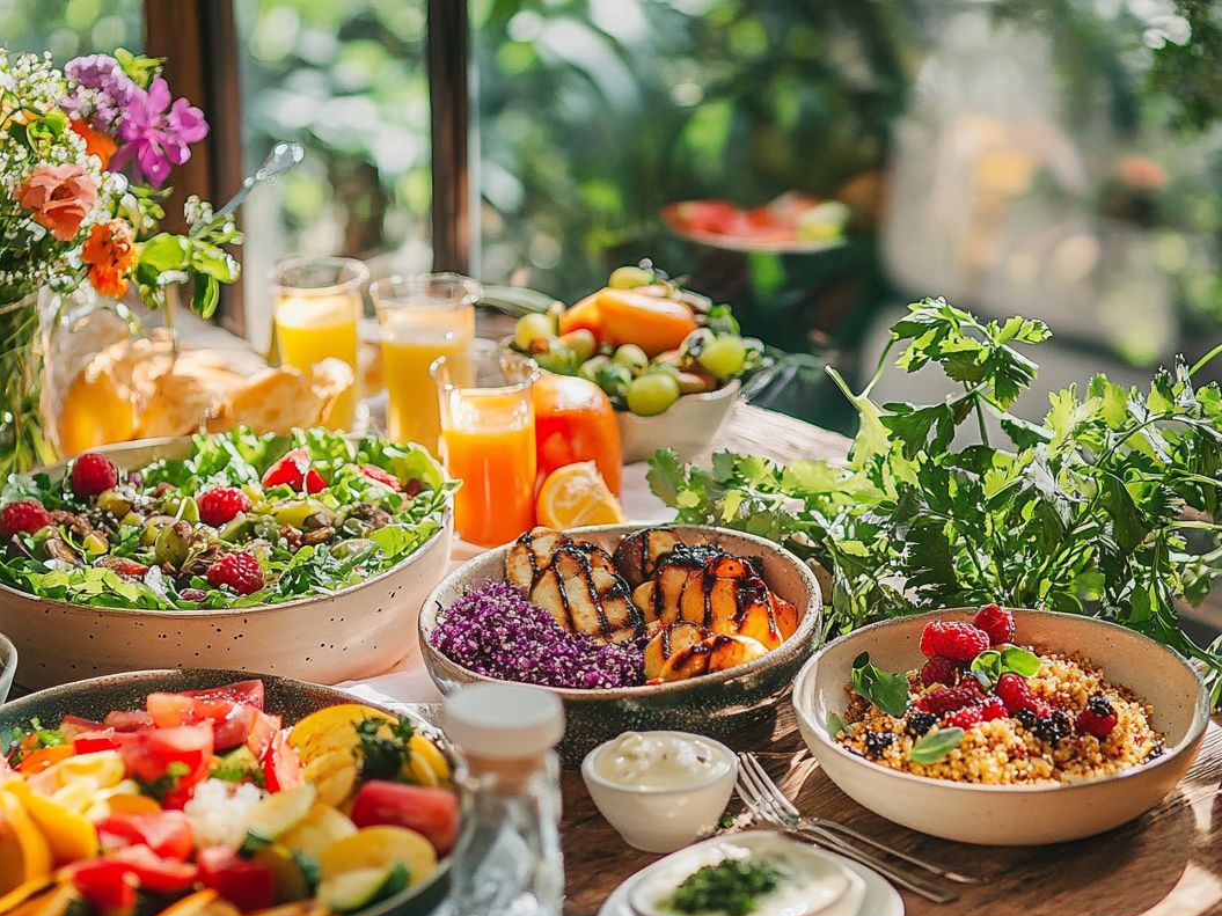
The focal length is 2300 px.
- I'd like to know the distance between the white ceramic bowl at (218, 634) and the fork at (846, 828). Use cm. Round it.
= 40
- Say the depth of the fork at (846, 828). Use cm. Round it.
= 126
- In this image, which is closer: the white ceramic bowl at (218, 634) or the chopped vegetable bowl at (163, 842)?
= chopped vegetable bowl
